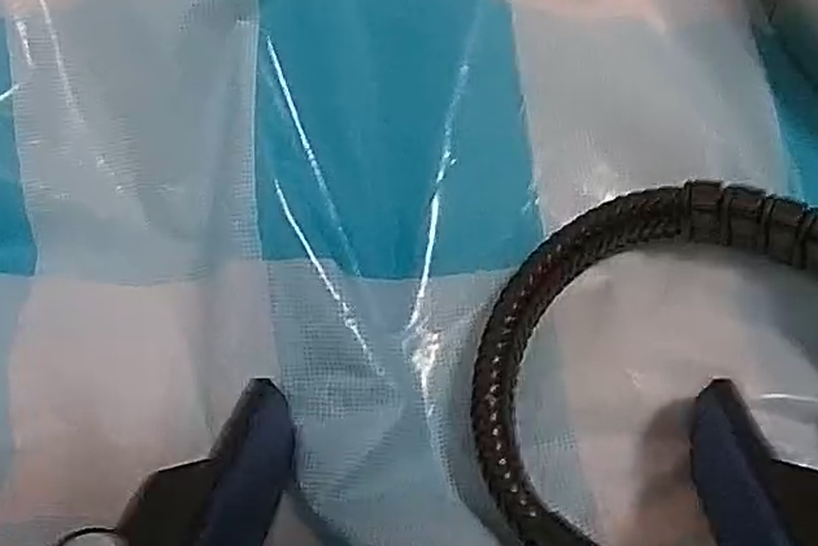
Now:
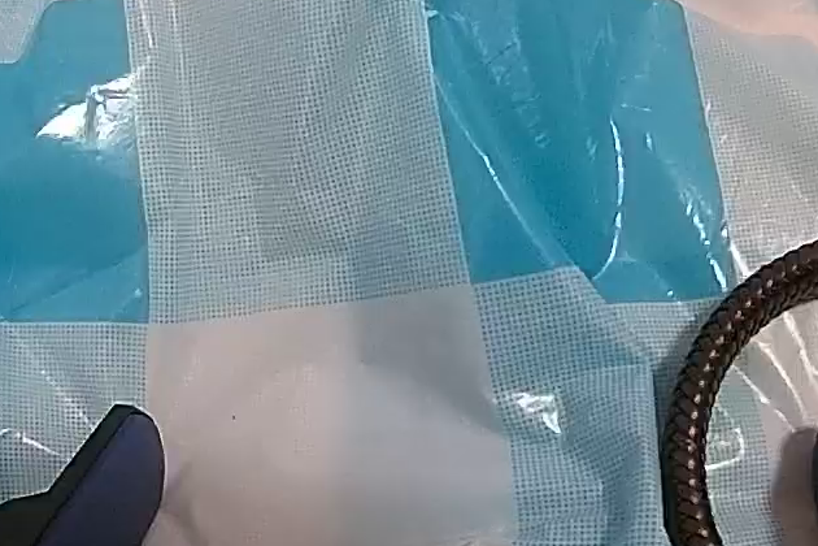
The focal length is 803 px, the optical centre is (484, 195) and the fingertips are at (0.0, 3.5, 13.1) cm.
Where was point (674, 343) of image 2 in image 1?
[480, 309]
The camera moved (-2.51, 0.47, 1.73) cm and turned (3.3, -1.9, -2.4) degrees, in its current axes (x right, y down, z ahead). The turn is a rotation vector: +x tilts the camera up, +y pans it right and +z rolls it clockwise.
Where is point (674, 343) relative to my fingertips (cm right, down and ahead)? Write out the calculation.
Match in image 1: (480, 309)
Lens distortion: small
With the camera's turn undone = (480, 309) rotated by (-3.3, 1.9, 2.4) degrees = (501, 357)
Shift in x = 501 - 674 = -173 px
Pixels from centre = 501 - 484 = 17 px
Depth = (focal length · move right - pixels from centre · move ahead) / shift = (803 · (-2.51) - 17 · 1.73) / (-173) = (-2015.53 - 29.41) / (-173) = -2044.94 / (-173) = 11.8 cm
Right of the camera ≈ 2.9 cm
Down from the camera ≈ 2.3 cm
Offset = (right, down, depth) - fingertips = (2.9, 2.3, 11.8) - (0.0, 3.5, 13.1) = (2.9, -1.2, -1.3) cm
Is that point where the fingertips would close? maybe
